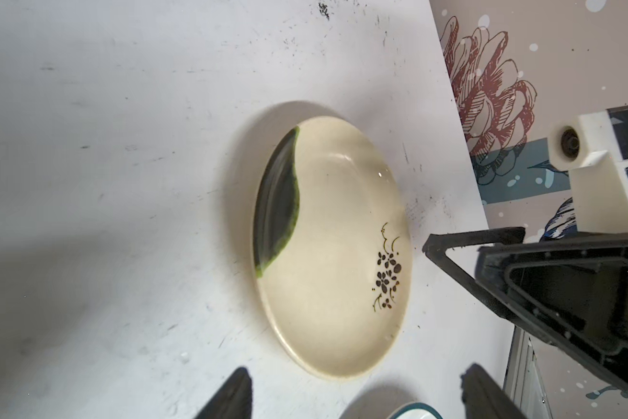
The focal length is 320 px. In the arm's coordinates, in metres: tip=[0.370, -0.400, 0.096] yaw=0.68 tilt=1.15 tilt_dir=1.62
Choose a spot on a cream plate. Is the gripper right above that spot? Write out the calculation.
Cream plate: at (331, 233)
Spot straight below the gripper: (204, 365)
Gap right in the image ~ 0.075 m
Gap up in the image ~ 0.069 m
Image right, in the arm's axes = (cos(yaw), sin(yaw)) = (cos(0.68), sin(0.68)) = (0.778, 0.629)
Image up, in the arm's axes = (-sin(yaw), cos(yaw)) = (-0.629, 0.778)
Move = gap right * image right + gap up * image up = 0.075 * (0.778, 0.629) + 0.069 * (-0.629, 0.778) = (0.015, 0.101) m
New position = tip + move = (0.370, -0.400) + (0.015, 0.101) = (0.385, -0.299) m
Length of the move = sqrt(0.015**2 + 0.101**2) = 0.102 m
Lined up (within 0.02 m)? 0.102 >= 0.02, so no
